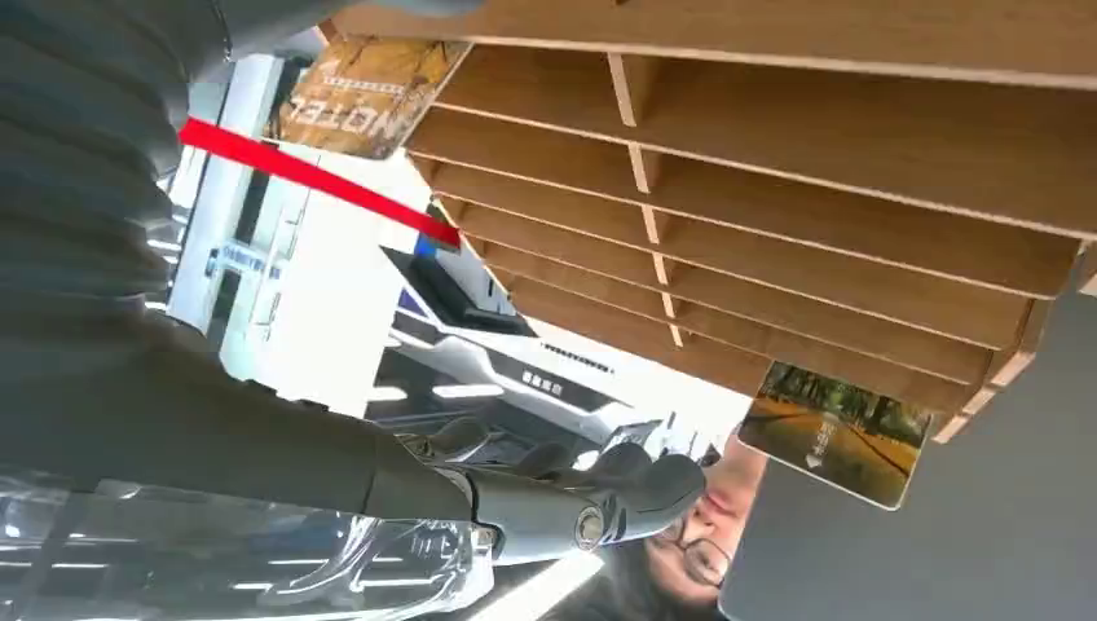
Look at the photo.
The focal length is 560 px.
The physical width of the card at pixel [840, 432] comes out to 3.6 centimeters.
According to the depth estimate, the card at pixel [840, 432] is 19.9 centimeters from the camera.
